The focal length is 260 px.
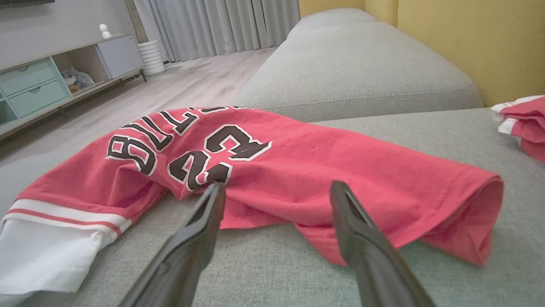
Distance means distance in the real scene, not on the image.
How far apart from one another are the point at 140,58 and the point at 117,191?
3.012m

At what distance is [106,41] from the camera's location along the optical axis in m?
2.359

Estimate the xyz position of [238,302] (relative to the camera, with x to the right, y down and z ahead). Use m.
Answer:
(-0.020, 0.087, 0.147)

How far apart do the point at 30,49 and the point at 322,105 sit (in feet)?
8.558

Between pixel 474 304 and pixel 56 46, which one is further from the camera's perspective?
pixel 56 46

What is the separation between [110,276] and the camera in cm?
17.9

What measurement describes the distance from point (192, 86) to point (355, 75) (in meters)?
1.965

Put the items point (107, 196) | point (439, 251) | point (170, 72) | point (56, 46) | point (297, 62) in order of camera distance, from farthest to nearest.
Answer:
point (170, 72), point (56, 46), point (297, 62), point (107, 196), point (439, 251)

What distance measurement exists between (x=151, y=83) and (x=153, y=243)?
9.631ft

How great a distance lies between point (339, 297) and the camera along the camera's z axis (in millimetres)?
139

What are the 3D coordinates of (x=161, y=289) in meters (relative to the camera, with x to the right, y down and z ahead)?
(-0.027, 0.033, 0.061)

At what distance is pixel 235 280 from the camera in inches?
6.24

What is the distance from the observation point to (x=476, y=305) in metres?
0.124

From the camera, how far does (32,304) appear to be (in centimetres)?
17.0

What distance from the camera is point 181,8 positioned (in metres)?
3.419

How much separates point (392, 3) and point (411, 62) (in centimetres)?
98.8

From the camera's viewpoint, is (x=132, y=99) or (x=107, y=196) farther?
(x=132, y=99)

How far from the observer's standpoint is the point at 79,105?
2.498 m

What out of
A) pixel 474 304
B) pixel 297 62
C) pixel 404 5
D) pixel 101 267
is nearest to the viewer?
pixel 474 304

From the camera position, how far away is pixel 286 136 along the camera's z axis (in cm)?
23.0

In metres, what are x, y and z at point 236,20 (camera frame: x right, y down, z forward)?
(-0.452, -1.671, 3.382)

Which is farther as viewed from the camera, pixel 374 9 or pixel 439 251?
pixel 374 9

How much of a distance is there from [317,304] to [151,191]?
173mm
